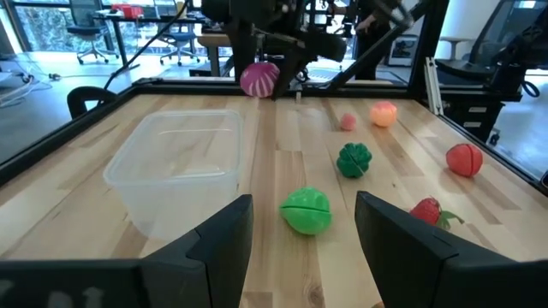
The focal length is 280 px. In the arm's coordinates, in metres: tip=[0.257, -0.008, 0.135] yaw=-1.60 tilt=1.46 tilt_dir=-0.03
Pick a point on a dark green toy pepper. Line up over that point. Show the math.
Dark green toy pepper: at (354, 154)
Going straight down, the gripper lands: below the image
Gap right in the image ≈ 0.100 m
Gap up in the image ≈ 0.256 m
Image right, in the arm's axes = (cos(yaw), sin(yaw)) = (cos(-1.60), sin(-1.60)) = (-0.029, -1.000)
Image up, in the arm's axes = (-sin(yaw), cos(yaw)) = (1.000, -0.029)
Move = gap right × image right + gap up × image up = 0.100 × (-0.029, -1.000) + 0.256 × (1.000, -0.029) = (0.253, -0.107) m
Target = tip + move = (0.257, -0.008) + (0.253, -0.107) = (0.510, -0.115) m
Distance to move = √(0.253² + (-0.107)²) = 0.275 m
Lined up to begin with (within 0.02 m)? 0.275 ≥ 0.02, so no
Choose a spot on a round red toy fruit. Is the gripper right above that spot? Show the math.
Round red toy fruit: at (463, 156)
Going straight down, the gripper lands: below the image
Gap right in the image ≈ 0.264 m
Gap up in the image ≈ 0.271 m
Image right, in the arm's axes = (cos(yaw), sin(yaw)) = (cos(-1.60), sin(-1.60)) = (-0.029, -1.000)
Image up, in the arm's axes = (-sin(yaw), cos(yaw)) = (1.000, -0.029)
Move = gap right × image right + gap up × image up = 0.264 × (-0.029, -1.000) + 0.271 × (1.000, -0.029) = (0.263, -0.272) m
Target = tip + move = (0.257, -0.008) + (0.263, -0.272) = (0.520, -0.280) m
Distance to move = √(0.263² + (-0.272)²) = 0.378 m
Lined up (within 0.02 m)? 0.378 ≥ 0.02, so no
